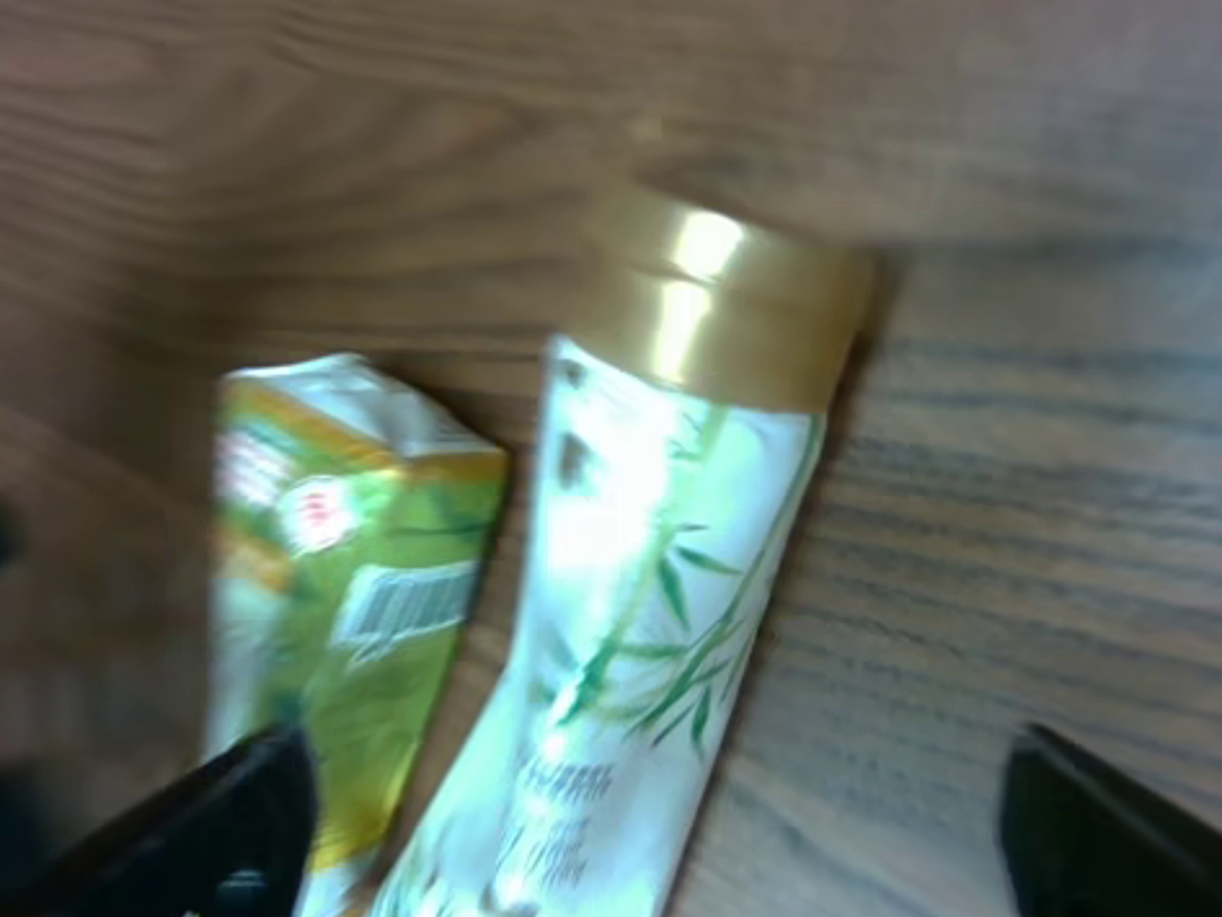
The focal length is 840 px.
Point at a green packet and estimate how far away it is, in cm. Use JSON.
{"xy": [360, 479], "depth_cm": 16.2}
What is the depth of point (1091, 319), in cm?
14.6
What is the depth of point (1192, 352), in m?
0.140
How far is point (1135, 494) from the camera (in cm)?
14.5
